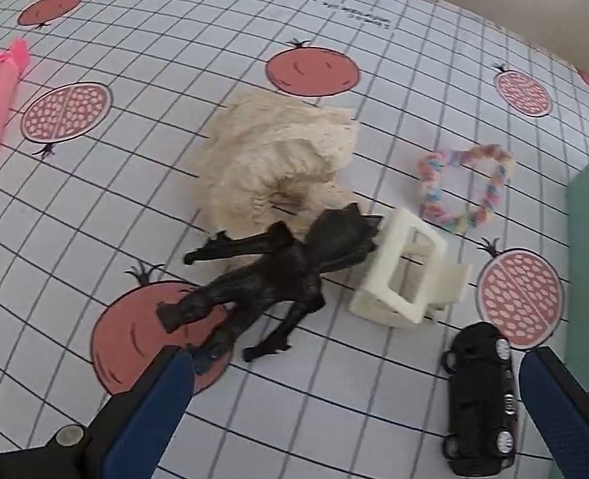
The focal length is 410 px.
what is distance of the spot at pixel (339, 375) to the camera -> 0.182 m.
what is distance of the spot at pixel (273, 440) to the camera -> 0.165 m.
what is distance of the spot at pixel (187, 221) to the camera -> 0.213 m.
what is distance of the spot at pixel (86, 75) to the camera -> 0.262 m.
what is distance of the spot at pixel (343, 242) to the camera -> 0.173 m.
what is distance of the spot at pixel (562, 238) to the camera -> 0.238 m.
